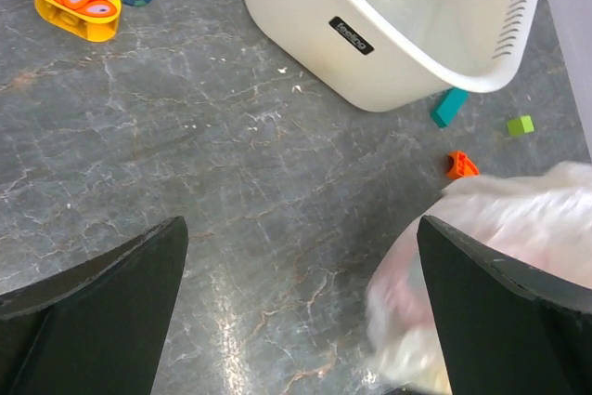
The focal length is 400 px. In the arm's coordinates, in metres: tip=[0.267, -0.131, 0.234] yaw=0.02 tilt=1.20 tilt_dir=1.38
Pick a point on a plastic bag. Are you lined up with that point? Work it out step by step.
Plastic bag: at (591, 223)
Going straight down, the gripper lands at: (179, 257)
Offset right in the image ≈ 0.202 m
Offset up in the image ≈ 0.012 m
Image right, in the arm's axes = (cos(yaw), sin(yaw)) = (cos(0.02), sin(0.02)) = (1.000, 0.020)
Image up, in the arm's axes = (-sin(yaw), cos(yaw)) = (-0.020, 1.000)
Move = offset right × image right + offset up × image up = 0.202 × (1.000, 0.020) + 0.012 × (-0.020, 1.000) = (0.202, 0.016) m
Target = tip + move = (0.267, -0.131) + (0.202, 0.016) = (0.469, -0.115) m
Distance to move = √(0.202² + 0.016²) = 0.203 m
Lined up (within 0.02 m)? 0.203 ≥ 0.02, so no
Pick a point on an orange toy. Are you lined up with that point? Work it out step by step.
Orange toy: at (78, 2)
Going straight down, the gripper lands at: (179, 257)
Offset right in the image ≈ -0.100 m
Offset up in the image ≈ 0.190 m
Image right, in the arm's axes = (cos(yaw), sin(yaw)) = (cos(0.02), sin(0.02)) = (1.000, 0.020)
Image up, in the arm's axes = (-sin(yaw), cos(yaw)) = (-0.020, 1.000)
Move = offset right × image right + offset up × image up = -0.100 × (1.000, 0.020) + 0.190 × (-0.020, 1.000) = (-0.104, 0.188) m
Target = tip + move = (0.267, -0.131) + (-0.104, 0.188) = (0.163, 0.057) m
Distance to move = √((-0.104)² + 0.188²) = 0.215 m
Lined up (within 0.02 m)? 0.215 ≥ 0.02, so no
